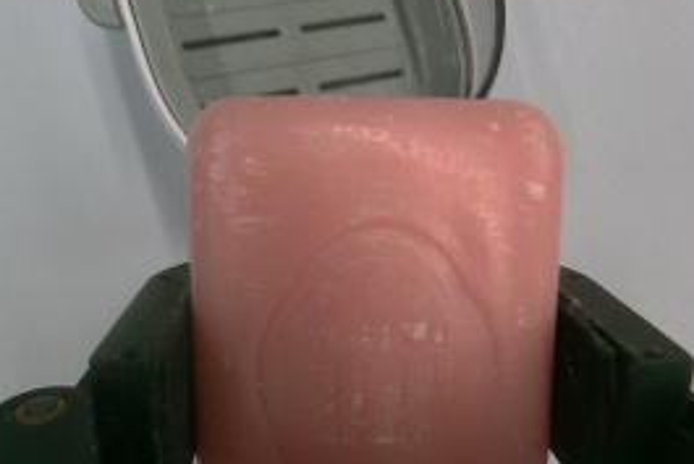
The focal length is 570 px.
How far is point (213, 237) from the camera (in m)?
0.075
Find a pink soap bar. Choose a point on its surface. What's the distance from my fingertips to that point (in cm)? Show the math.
Where the fingertips would meet: pixel (363, 310), depth ~ 11.2 cm
Pink soap bar: pixel (375, 203), depth ~ 7.2 cm
Forward = object depth - fingertip depth = 7.2 - 11.2 = -4.0 cm
Right of the fingertips ~ -0.2 cm
Down from the fingertips ~ -1.6 cm
Total distance = sqrt(forward**2 + right**2 + down**2) = sqrt((-4.0)**2 + (-0.2)**2 + (-1.6)**2) = 4.3 cm
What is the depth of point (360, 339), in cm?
7.4
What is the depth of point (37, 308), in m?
0.173
